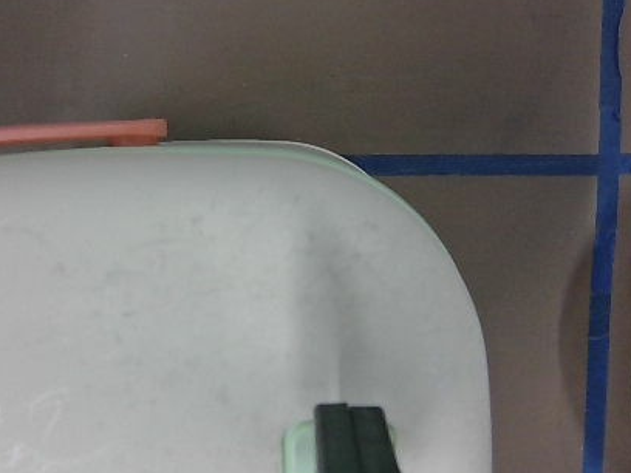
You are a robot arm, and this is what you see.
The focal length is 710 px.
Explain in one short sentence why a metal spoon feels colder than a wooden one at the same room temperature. Metal conducts heat away from your hand faster than wood does.
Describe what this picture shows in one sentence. A close view from above shows a large white object with a rounded corner, an orange-red bar at its edge, a dark gripper at the bottom, and blue lines on a brownish surface.
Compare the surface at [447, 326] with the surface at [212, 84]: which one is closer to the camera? surface at [447, 326]
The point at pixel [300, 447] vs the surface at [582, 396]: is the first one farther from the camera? no
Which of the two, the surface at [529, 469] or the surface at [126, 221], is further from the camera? surface at [529, 469]
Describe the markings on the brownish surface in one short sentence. Blue lines cross it at roughly right angles.
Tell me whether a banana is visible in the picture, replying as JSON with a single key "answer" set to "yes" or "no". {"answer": "no"}
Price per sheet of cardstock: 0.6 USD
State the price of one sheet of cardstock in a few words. 0.6 USD per sheet
